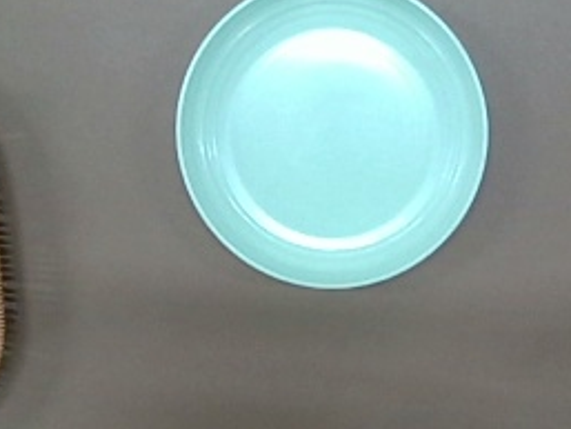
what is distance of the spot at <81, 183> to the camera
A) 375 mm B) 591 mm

B

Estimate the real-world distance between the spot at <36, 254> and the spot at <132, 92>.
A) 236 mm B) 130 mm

B

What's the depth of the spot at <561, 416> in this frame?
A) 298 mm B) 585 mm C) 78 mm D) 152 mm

B

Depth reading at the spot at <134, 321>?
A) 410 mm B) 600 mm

B

